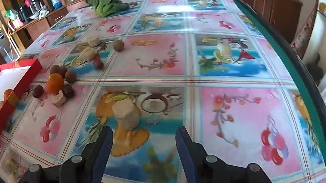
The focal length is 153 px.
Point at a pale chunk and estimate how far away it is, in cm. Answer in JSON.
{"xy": [127, 114], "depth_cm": 15.2}
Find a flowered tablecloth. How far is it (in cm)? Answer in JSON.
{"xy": [219, 71], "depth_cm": 20.2}
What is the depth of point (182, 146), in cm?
9.6
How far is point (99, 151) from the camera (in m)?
0.082
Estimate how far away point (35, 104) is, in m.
0.229
